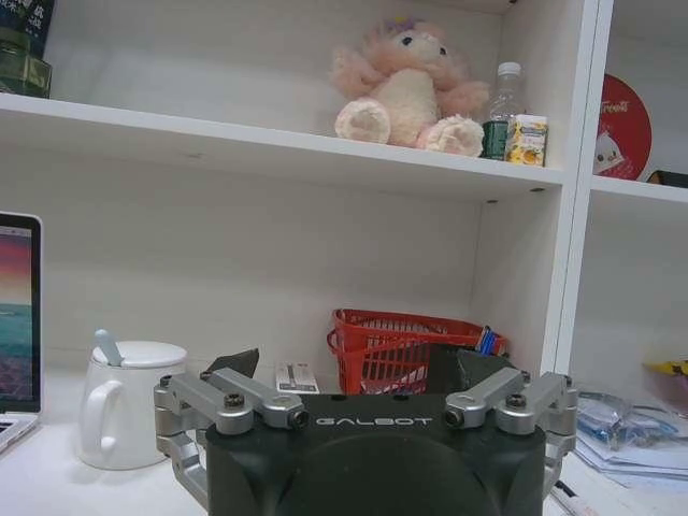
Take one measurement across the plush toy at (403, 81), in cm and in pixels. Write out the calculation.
Actual span ≈ 23.2 cm
Edge pixels: (333, 72), (487, 93)
Apparent span = √((487 − 333)² + (93 − 72)²) = 155 px
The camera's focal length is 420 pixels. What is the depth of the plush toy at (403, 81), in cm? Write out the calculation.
Depth = focal length × actual span / apparent span = 420 × 23.2 / 155 = 62.9 cm
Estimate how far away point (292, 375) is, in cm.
62.7
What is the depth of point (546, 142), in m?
0.569
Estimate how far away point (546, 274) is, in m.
0.538
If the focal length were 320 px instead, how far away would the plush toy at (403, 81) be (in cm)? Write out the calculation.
Depth = focal length × actual span / apparent span = 320 × 23.2 / 155 = 47.9 cm
